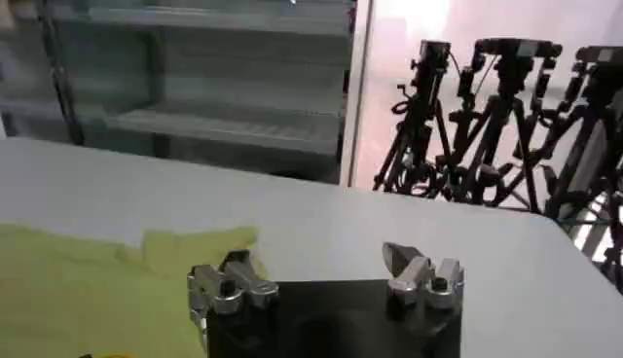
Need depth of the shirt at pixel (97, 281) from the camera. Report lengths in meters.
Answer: That's 0.354 m.
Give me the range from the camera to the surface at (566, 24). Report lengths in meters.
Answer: 1.290 m or so.
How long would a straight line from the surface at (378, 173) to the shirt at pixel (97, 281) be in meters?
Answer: Approximately 1.308 m.
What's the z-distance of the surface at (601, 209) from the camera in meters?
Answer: The depth is 1.081 m.
